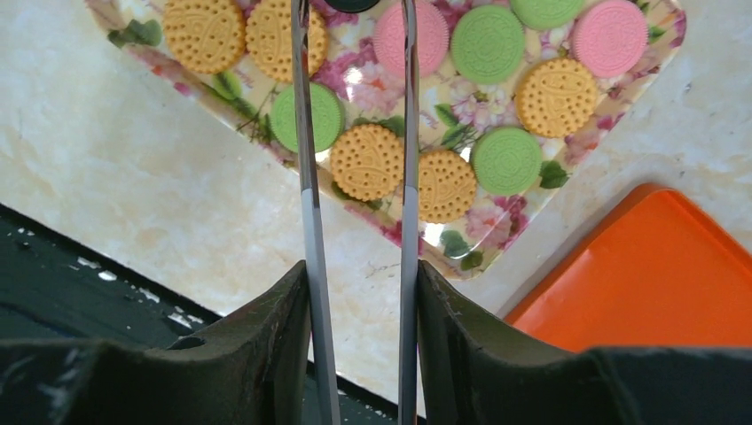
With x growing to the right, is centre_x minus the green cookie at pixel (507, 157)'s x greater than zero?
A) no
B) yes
A) no

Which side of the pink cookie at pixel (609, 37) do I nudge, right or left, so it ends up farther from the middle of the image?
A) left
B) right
A) left

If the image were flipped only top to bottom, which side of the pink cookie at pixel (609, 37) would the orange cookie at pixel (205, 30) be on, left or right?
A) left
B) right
A) left

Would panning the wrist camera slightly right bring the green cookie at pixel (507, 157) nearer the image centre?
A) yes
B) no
A) yes

